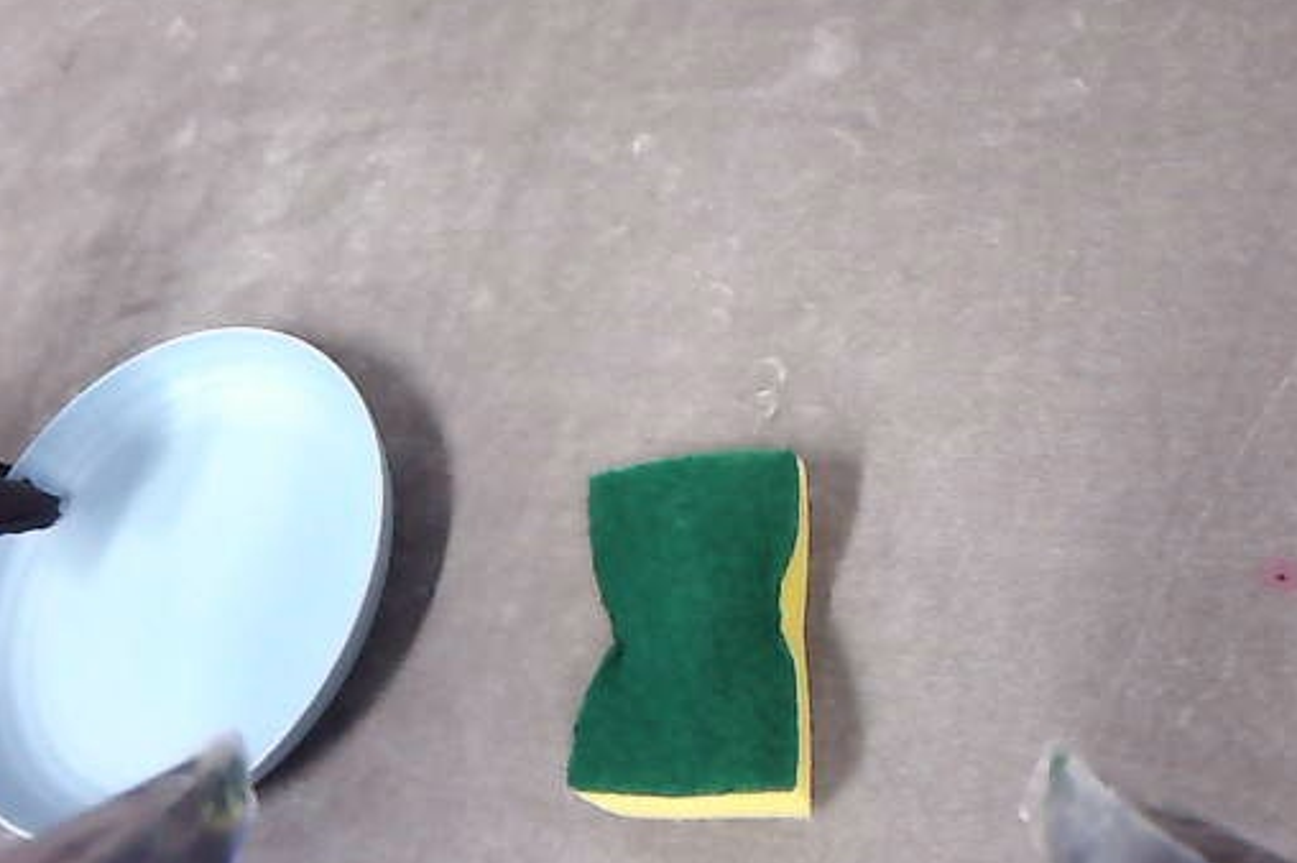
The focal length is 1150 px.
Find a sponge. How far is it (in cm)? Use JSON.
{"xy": [695, 619], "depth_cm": 31.9}
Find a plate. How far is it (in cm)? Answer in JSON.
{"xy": [174, 585], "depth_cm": 43.7}
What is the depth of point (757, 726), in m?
0.30
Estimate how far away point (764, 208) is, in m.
0.40
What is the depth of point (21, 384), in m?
0.53
